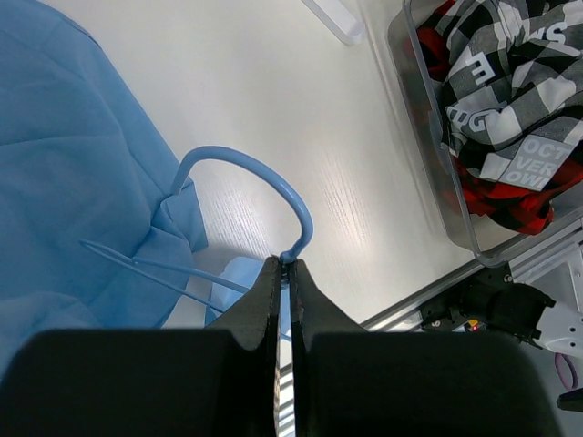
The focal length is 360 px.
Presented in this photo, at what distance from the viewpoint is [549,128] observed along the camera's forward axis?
0.40 metres

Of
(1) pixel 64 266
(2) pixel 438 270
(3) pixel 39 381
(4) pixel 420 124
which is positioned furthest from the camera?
(2) pixel 438 270

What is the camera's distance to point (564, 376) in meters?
0.72

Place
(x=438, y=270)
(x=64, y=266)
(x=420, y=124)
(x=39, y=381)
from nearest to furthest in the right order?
(x=39, y=381), (x=64, y=266), (x=420, y=124), (x=438, y=270)

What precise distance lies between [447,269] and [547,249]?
9.64 inches

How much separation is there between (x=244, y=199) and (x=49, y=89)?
25.7 cm

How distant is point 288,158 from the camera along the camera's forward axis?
506 millimetres

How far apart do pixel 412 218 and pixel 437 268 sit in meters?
0.10

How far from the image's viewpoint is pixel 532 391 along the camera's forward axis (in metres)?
0.03

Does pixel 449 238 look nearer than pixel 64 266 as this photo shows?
No

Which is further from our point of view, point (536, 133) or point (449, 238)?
point (449, 238)

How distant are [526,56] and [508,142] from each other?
0.13 meters

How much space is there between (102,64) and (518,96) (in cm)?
49.2

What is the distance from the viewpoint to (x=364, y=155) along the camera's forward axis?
54.5cm

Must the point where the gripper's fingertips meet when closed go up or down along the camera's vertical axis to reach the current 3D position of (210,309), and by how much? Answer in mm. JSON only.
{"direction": "down", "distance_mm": 98}

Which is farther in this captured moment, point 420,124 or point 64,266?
point 420,124

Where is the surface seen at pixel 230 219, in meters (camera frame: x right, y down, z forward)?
(-0.085, -0.003, 0.486)

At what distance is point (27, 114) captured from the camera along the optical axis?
39.2 cm

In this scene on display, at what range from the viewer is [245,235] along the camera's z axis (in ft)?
1.62

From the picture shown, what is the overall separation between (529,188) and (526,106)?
0.10 metres

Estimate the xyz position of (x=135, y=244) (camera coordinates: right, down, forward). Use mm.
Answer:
(-190, 27, 427)

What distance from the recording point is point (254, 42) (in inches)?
18.84

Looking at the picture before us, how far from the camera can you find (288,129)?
19.78 inches

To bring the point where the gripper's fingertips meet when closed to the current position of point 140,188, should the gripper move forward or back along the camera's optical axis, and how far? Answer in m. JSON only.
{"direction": "forward", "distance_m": 0.282}

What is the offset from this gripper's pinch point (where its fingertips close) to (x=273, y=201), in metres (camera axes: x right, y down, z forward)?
(-0.025, -0.048, 0.354)

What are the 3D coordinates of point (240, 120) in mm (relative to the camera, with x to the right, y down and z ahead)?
(-70, -137, 480)

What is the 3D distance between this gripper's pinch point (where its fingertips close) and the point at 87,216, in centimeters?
34.6
